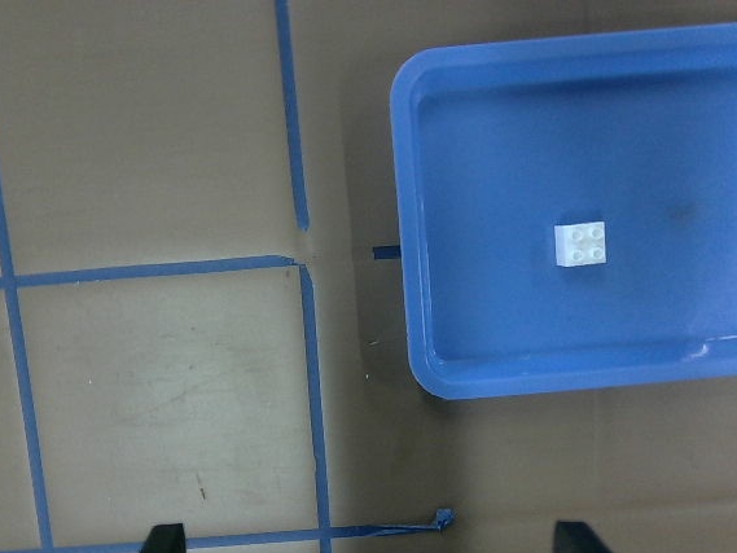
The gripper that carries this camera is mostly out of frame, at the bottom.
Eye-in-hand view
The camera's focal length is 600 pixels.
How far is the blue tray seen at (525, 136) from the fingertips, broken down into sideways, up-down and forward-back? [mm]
144 mm to the right; 161 mm up; 340 mm forward.
